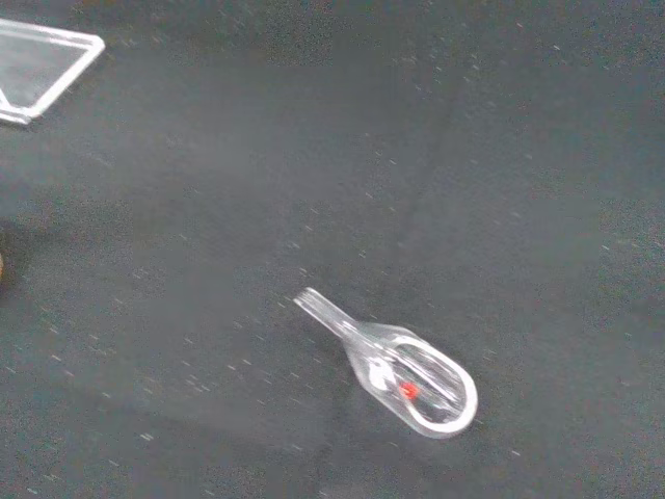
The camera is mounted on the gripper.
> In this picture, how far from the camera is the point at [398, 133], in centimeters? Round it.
43 cm.
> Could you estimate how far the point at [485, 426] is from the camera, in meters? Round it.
0.30 m.
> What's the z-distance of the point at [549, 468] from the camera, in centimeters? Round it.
28 cm.
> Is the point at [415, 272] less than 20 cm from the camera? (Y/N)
N.
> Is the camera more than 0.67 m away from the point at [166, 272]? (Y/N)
N.
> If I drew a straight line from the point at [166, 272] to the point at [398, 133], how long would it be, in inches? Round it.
7 in.
